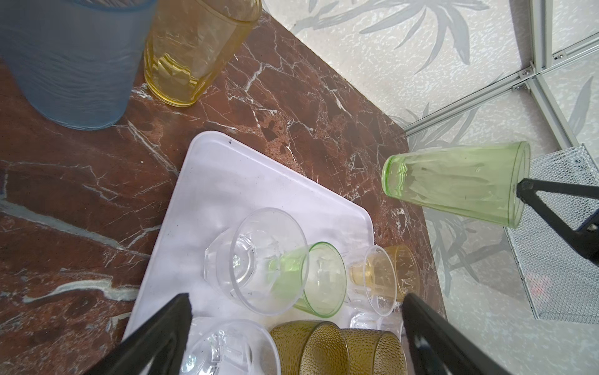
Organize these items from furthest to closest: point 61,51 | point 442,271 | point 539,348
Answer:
point 442,271 → point 539,348 → point 61,51

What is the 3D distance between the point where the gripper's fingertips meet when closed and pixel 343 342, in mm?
179

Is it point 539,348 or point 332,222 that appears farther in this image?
point 539,348

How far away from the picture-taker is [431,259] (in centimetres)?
67.5

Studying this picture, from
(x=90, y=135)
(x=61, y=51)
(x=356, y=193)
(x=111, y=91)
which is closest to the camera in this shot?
(x=61, y=51)

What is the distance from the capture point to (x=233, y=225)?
0.26 meters

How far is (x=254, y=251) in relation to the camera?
0.27 meters

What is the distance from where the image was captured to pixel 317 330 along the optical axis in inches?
8.25

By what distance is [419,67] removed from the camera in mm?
624

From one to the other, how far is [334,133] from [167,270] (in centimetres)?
39.9

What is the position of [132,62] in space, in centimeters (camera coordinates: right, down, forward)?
(-11.9, -8.4, 15.1)

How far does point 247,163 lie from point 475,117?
0.83 m

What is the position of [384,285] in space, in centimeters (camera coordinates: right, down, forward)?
(13.0, 14.0, 31.6)

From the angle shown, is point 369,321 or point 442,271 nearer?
point 369,321

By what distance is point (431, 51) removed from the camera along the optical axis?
577mm

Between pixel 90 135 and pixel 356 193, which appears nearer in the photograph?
pixel 90 135

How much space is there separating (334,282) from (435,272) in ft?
1.93

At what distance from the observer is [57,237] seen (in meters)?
0.17

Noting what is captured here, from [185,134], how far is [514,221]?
14.12 inches

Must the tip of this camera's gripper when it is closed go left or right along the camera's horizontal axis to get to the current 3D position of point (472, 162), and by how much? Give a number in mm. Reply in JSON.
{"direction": "right", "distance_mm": 181}

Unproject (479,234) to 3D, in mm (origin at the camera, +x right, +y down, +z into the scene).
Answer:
(571, 141, 661)

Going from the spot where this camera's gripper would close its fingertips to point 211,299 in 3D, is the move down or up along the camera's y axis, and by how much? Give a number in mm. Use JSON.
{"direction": "down", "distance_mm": 62}

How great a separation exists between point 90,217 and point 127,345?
170 mm

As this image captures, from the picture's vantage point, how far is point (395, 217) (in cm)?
57.9

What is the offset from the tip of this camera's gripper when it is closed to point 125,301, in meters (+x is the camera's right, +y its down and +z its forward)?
(-0.149, 0.043, 0.086)

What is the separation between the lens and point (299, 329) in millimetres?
218

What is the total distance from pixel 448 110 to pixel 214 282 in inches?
35.87
